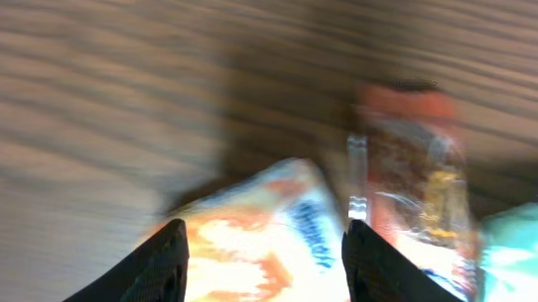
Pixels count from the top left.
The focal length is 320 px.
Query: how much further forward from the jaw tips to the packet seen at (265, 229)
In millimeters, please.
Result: 31 mm
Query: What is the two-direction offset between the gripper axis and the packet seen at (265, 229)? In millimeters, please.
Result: 1 mm to the right, 26 mm down
